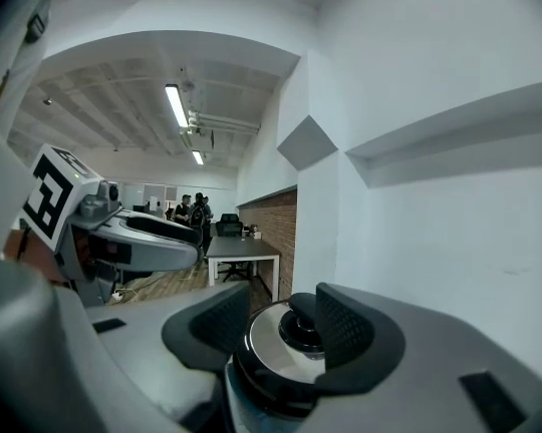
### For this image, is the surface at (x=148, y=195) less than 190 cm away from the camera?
No.

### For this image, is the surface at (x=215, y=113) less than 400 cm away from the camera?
Yes.

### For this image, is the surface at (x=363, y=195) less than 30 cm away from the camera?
No.

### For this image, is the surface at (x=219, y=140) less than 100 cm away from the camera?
No.

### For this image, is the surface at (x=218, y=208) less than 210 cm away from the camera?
No.

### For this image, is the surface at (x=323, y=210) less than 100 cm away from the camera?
Yes.

